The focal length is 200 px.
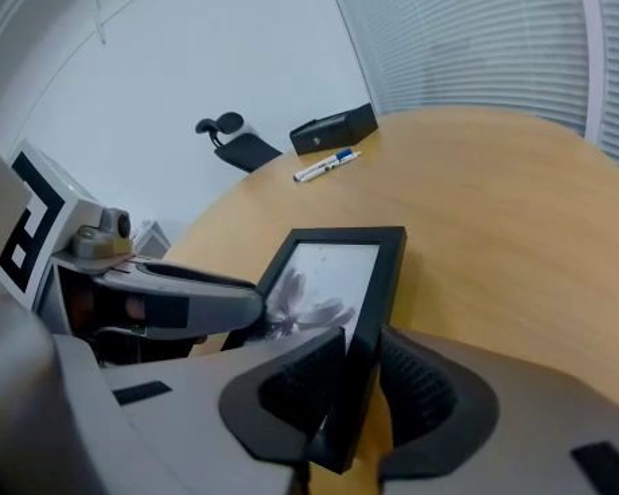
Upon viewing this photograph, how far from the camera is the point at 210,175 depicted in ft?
4.313

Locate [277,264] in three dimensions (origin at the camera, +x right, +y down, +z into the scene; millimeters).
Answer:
(-26, 14, 170)

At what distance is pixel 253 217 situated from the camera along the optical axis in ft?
1.336

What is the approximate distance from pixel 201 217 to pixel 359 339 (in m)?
0.675

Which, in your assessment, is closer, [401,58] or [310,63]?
[401,58]

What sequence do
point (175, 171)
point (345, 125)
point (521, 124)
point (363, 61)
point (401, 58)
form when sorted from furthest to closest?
point (175, 171) > point (363, 61) > point (401, 58) > point (345, 125) > point (521, 124)

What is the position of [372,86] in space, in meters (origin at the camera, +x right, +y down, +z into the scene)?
(0.305, -0.893, 0.886)

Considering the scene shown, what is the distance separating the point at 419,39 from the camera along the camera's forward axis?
0.425 meters

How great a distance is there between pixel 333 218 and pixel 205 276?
164 millimetres

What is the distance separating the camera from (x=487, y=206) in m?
0.149

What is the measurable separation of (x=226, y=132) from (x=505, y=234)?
4.128ft

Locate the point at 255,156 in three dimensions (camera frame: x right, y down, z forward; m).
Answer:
(-0.312, -0.483, 1.058)

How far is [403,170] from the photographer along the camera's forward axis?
0.907ft

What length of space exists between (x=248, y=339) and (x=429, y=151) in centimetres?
36.8

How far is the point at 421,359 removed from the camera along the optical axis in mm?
67

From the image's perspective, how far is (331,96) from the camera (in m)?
1.083

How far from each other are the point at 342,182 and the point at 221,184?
1.259m

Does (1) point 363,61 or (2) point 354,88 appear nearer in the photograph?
(1) point 363,61

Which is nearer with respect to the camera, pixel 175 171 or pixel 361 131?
pixel 361 131

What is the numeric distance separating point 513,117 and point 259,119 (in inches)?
50.71

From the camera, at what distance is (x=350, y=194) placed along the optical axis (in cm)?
29.3

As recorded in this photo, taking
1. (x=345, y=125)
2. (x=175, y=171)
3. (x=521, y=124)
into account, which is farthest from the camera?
(x=175, y=171)

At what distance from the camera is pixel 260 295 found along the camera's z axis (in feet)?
0.531
